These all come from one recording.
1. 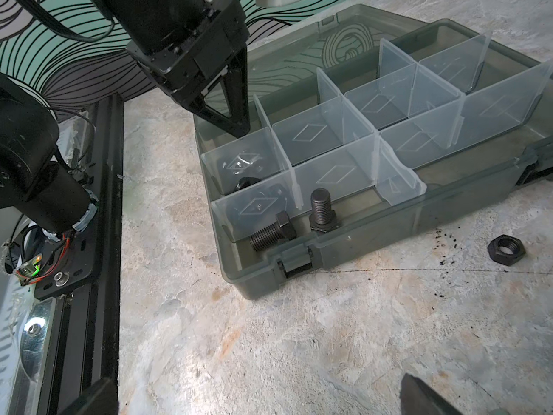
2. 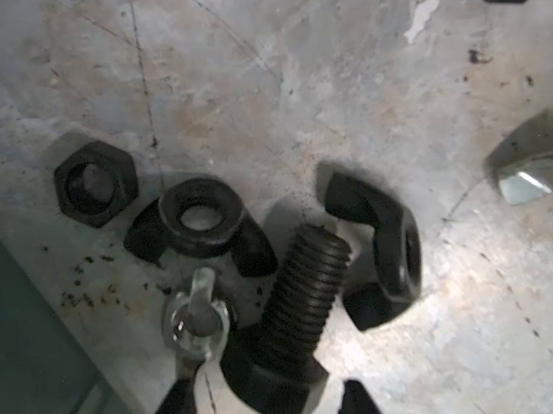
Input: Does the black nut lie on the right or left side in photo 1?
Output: right
